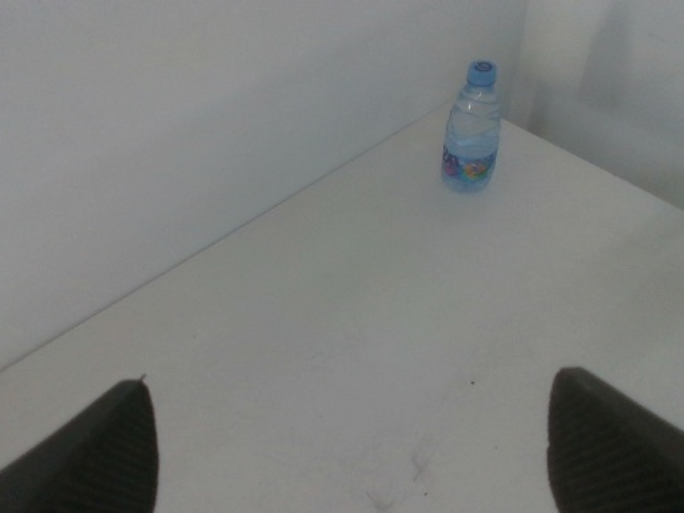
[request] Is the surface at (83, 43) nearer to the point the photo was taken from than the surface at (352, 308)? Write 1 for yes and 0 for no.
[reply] 1
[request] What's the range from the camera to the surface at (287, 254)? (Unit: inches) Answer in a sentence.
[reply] The depth is 30.9 inches.
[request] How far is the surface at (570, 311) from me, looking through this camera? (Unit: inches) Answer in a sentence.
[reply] Its depth is about 27.3 inches.
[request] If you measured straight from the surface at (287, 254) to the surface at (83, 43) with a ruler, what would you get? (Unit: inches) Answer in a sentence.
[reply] It comes to 13.2 inches.
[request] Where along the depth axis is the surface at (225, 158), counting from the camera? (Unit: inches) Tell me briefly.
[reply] 29.0 inches or so.
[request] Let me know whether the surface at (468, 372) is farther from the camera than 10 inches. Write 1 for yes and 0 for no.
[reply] 1
